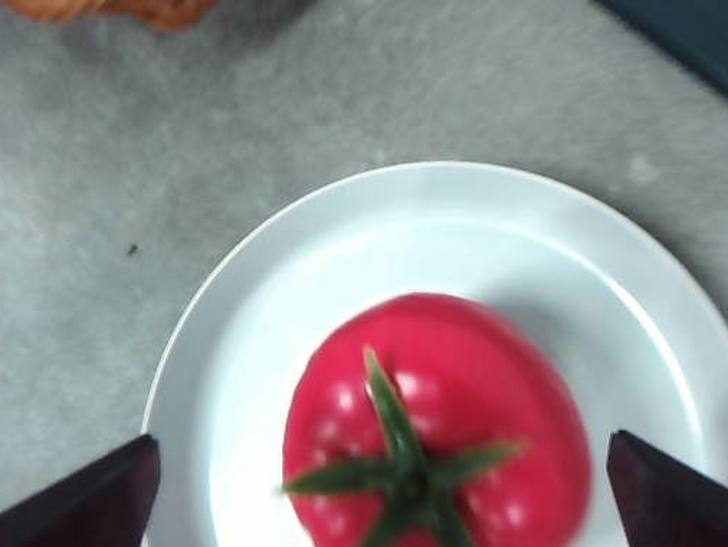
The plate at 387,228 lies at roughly 0.222 metres from the camera.
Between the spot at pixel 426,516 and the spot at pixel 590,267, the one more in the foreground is the spot at pixel 426,516.
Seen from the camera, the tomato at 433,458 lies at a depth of 0.141 metres.
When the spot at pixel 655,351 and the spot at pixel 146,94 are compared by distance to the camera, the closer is the spot at pixel 655,351.
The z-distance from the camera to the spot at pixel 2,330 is 0.268 metres.
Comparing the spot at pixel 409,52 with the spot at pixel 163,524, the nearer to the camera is the spot at pixel 163,524.
